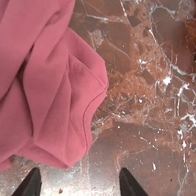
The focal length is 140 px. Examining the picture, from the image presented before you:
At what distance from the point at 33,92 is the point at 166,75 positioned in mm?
262

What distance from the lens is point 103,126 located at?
0.776 feet

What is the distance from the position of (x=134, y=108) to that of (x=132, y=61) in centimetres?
8.4

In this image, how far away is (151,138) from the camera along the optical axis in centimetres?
27.2

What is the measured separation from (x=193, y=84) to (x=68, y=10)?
0.987 ft

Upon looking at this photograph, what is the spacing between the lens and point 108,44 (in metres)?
0.257

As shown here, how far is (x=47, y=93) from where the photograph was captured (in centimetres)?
15.5

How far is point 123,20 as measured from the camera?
27.6 centimetres

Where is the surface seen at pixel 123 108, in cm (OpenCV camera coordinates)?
(4.5, 1.8, 25.6)

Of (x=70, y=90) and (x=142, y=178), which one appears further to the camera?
(x=142, y=178)

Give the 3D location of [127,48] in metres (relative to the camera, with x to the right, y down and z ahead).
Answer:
(0.055, -0.088, 0.273)

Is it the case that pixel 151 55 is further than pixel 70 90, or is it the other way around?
pixel 151 55

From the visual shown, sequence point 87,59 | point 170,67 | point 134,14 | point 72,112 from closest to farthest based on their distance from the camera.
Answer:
point 72,112
point 87,59
point 134,14
point 170,67

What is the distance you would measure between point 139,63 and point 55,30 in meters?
0.178

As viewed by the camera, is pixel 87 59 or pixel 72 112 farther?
pixel 87 59

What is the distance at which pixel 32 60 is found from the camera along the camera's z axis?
0.141 meters

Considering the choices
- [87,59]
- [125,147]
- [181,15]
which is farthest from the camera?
[181,15]

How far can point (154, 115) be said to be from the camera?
280 millimetres

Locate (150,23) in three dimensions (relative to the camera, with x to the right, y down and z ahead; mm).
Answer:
(107, -144, 302)

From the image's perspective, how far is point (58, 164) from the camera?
0.183 metres

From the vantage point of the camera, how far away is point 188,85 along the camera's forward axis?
0.326 metres

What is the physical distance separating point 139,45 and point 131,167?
8.41 inches
